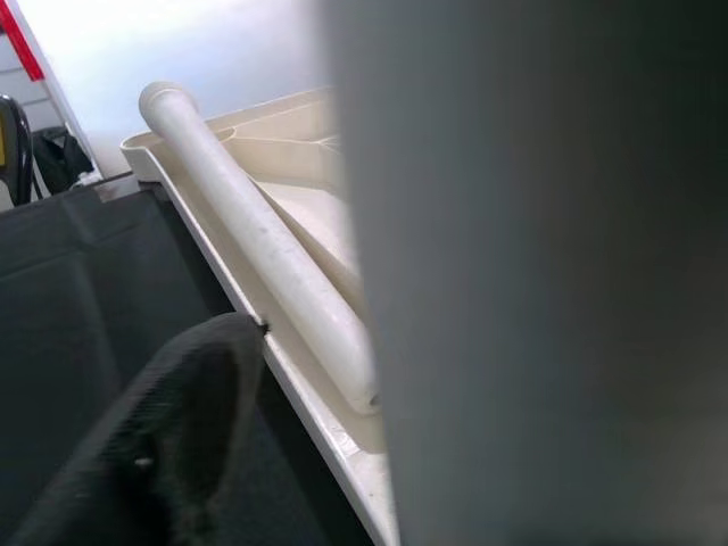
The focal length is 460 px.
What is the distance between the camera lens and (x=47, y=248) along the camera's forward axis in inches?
14.49

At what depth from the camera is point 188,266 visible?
1.049ft

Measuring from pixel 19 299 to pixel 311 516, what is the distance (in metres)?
0.266

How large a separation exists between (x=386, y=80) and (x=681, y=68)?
8.9 centimetres

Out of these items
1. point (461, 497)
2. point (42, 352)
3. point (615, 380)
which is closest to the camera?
point (615, 380)

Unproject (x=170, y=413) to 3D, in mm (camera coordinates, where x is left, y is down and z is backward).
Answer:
(28, 21, -67)

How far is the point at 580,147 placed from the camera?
0.049 meters

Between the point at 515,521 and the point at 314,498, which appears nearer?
the point at 515,521

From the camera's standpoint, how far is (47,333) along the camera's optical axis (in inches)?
11.04

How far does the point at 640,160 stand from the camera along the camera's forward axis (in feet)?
0.154

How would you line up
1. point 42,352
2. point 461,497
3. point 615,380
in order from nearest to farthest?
1. point 615,380
2. point 461,497
3. point 42,352

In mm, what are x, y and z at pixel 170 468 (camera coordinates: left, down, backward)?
(27, 28, -66)

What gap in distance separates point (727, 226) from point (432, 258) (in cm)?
4.0

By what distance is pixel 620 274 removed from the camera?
5.2 cm

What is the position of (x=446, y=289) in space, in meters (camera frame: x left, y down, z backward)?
(-0.013, 0.003, -0.070)

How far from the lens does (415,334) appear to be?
0.082 metres

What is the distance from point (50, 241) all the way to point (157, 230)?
0.301 feet

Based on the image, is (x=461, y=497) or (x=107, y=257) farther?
(x=107, y=257)

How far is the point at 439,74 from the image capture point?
60 mm

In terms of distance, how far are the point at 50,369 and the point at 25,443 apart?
0.162ft

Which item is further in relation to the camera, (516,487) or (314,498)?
(314,498)

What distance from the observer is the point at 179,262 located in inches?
12.81

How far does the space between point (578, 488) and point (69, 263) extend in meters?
0.377
